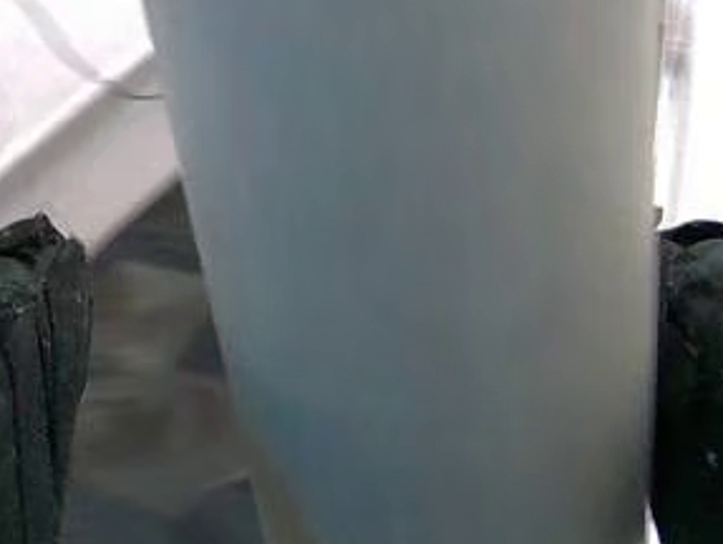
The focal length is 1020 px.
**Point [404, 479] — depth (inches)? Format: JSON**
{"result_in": 3.1}

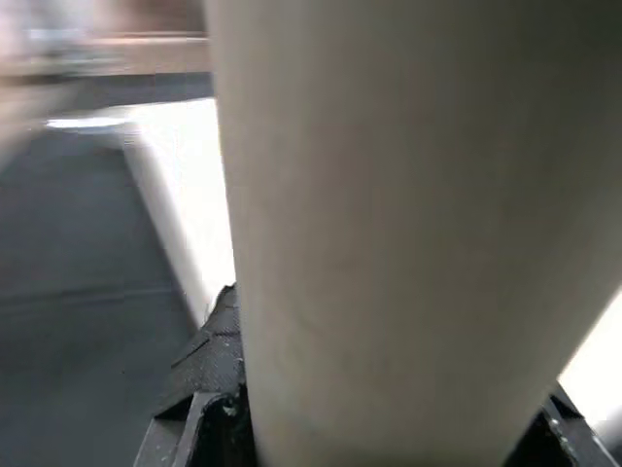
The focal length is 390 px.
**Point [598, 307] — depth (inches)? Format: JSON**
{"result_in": 2.0}

